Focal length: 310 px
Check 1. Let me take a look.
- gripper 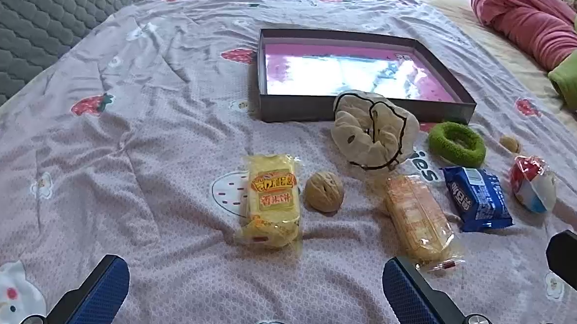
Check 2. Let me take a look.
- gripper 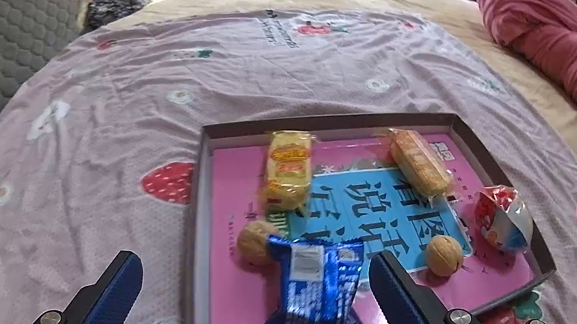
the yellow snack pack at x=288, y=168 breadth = 4.1cm
